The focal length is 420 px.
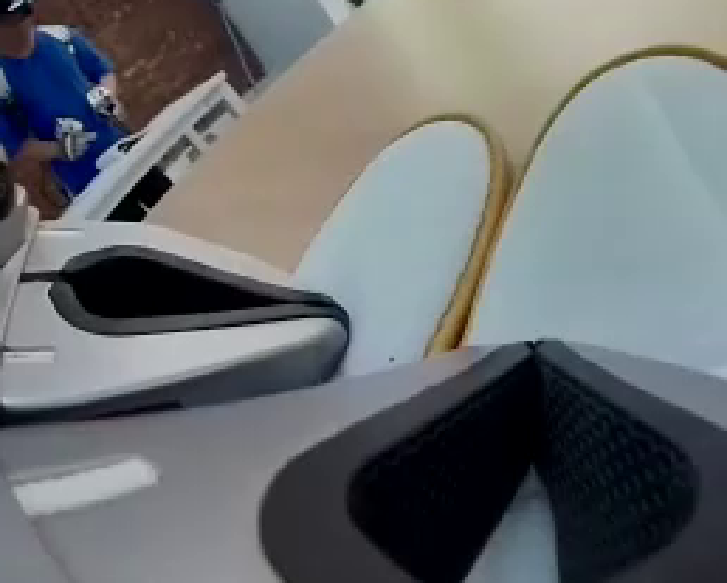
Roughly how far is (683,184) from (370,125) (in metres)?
0.235

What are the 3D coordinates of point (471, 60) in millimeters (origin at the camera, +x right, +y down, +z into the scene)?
(67, -158, 262)

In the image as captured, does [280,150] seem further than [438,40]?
Yes

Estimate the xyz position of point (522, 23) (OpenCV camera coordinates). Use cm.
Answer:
(10.3, -18.9, 24.9)

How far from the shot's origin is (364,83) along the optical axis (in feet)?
1.213

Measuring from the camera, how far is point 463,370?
0.108 m

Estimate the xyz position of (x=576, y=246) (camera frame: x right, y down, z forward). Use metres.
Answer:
(0.063, -0.011, 0.120)

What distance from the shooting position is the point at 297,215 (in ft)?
0.908

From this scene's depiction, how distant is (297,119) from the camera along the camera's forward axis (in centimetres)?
42.1

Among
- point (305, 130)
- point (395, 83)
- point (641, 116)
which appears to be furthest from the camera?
point (305, 130)

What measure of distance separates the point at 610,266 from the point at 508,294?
1.30 inches

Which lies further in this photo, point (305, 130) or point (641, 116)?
point (305, 130)

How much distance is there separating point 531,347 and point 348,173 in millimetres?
191

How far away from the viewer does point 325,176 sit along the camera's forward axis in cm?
28.9

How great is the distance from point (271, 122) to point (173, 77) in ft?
10.341

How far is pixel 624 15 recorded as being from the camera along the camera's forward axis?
0.175 meters

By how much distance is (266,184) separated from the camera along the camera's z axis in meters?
0.353

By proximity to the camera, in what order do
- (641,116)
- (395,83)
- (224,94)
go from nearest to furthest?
(641,116) < (395,83) < (224,94)

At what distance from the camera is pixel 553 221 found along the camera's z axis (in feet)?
0.419

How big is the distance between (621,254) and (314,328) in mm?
101

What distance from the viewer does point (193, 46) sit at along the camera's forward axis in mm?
3043

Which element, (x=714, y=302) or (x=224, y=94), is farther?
(x=224, y=94)
